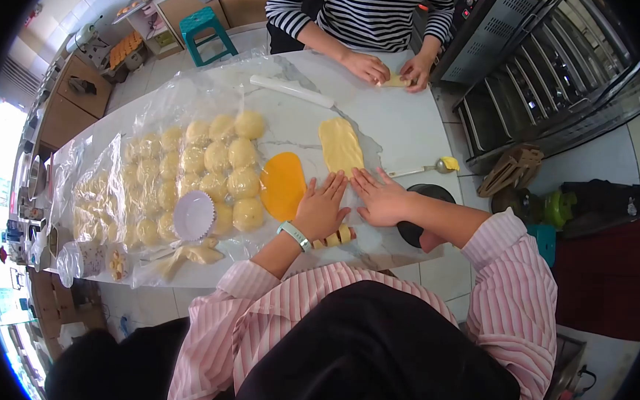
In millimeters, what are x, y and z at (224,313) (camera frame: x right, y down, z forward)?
(-124, 146, 249)

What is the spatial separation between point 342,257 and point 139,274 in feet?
1.592

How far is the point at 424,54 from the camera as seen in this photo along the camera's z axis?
1.553 feet

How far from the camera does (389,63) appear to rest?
533mm

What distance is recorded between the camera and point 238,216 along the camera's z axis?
0.434m

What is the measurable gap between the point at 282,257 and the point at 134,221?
417 millimetres

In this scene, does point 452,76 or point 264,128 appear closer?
point 264,128

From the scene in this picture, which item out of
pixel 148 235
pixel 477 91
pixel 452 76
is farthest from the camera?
pixel 452 76

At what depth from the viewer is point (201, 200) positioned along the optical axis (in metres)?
0.395

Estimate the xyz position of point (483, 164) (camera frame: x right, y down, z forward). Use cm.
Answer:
(102.5, -22.8, 115.3)

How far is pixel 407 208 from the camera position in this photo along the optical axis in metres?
0.341

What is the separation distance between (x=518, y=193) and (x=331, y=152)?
1.417m

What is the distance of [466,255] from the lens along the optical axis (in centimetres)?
29.5

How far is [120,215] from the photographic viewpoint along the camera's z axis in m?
0.424

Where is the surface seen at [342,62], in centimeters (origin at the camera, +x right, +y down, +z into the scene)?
(5.4, -33.5, 48.1)

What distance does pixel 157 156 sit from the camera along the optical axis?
1.466 ft

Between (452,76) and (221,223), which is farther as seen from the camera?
(452,76)

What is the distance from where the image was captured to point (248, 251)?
0.467m

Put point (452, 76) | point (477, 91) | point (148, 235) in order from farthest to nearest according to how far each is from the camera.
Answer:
point (452, 76) → point (477, 91) → point (148, 235)

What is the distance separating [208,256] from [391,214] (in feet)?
1.291

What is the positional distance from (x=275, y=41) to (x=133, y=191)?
1279 millimetres

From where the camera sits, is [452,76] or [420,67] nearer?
[420,67]

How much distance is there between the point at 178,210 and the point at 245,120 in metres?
0.243
